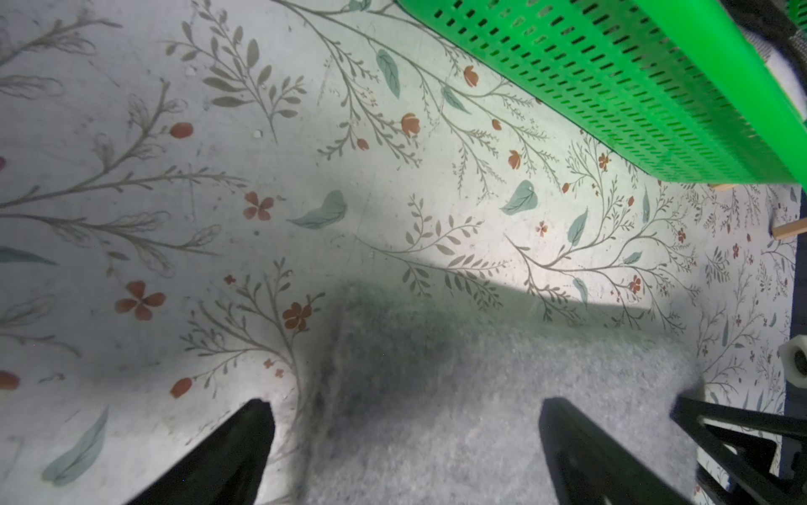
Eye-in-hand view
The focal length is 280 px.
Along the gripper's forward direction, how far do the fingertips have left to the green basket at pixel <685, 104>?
9.6 centimeters.
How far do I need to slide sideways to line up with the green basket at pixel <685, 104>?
14.2 centimeters to the right.
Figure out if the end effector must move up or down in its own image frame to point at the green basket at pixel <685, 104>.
Up.
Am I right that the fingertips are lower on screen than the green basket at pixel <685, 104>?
Yes.
